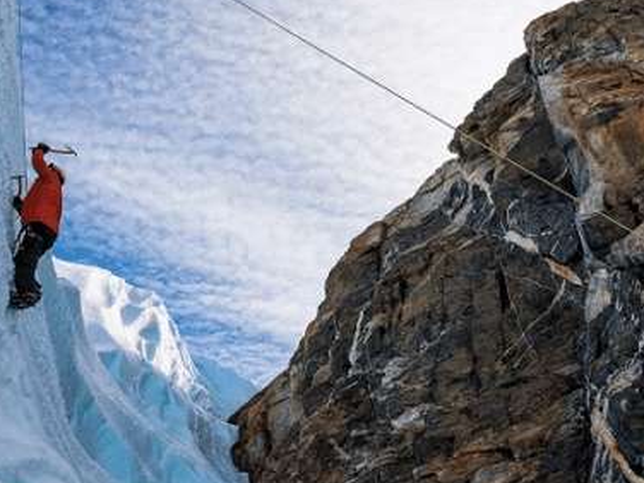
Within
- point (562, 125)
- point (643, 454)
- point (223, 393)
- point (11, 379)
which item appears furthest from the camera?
point (223, 393)

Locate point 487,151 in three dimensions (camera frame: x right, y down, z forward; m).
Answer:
(4.00, -2.17, 19.59)

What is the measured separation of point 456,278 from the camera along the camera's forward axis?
18403 millimetres

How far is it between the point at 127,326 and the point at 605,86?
18.1 m

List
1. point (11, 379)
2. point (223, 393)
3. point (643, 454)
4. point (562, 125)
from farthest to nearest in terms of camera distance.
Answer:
point (223, 393) → point (562, 125) → point (643, 454) → point (11, 379)

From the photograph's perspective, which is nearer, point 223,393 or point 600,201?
point 600,201

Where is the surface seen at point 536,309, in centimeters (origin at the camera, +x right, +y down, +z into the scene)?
(450, 141, 1708)

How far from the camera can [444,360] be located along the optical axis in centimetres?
1769

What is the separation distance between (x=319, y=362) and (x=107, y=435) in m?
6.65

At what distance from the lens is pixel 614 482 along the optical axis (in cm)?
1423

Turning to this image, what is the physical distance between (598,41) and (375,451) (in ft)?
33.8

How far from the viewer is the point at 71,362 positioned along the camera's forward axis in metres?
14.2

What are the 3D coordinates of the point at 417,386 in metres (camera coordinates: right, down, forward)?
(2.06, 3.09, 17.79)

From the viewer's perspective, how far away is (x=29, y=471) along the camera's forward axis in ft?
23.7

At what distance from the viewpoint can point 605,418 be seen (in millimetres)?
14690

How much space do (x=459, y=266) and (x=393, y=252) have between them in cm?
232

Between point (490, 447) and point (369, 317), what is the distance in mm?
4673

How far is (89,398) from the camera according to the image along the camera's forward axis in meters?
14.7

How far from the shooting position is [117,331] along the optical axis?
2711 cm

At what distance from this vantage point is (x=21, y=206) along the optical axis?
9850 millimetres

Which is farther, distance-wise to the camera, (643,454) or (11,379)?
(643,454)

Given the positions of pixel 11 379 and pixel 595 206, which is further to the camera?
pixel 595 206

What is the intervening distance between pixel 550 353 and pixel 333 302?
6433mm
